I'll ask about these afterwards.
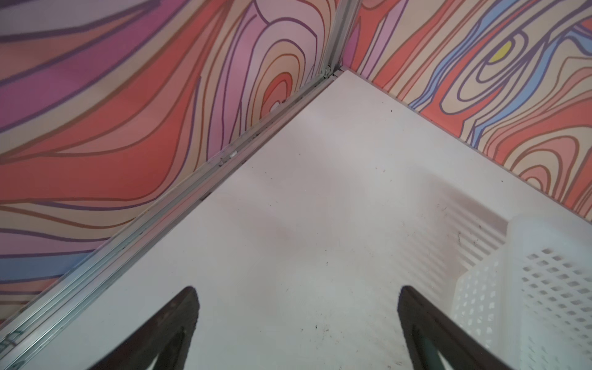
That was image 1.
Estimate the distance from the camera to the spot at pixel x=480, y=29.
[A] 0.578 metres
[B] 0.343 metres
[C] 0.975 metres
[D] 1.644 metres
[B] 0.343 metres
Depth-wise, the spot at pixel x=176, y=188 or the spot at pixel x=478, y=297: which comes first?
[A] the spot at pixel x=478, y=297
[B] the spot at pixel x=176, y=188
[A] the spot at pixel x=478, y=297
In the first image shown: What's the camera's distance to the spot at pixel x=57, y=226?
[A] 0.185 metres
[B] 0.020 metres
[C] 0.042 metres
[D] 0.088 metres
[A] 0.185 metres
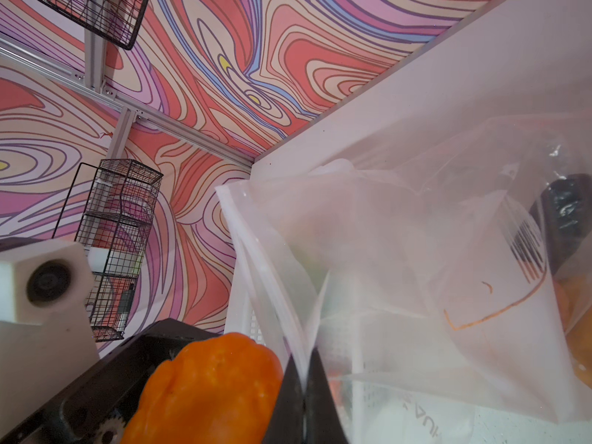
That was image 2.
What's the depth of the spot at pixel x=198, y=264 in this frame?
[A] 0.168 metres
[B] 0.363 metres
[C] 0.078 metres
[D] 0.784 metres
[D] 0.784 metres
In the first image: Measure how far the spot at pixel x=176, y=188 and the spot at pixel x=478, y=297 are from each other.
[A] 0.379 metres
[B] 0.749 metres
[A] 0.379 metres
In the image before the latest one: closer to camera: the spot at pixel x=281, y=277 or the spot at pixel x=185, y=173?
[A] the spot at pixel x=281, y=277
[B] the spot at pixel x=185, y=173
[A] the spot at pixel x=281, y=277
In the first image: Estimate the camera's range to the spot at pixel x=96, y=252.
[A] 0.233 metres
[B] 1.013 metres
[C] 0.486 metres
[A] 0.233 metres
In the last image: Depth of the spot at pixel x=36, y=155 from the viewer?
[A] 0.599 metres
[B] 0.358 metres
[A] 0.599 metres
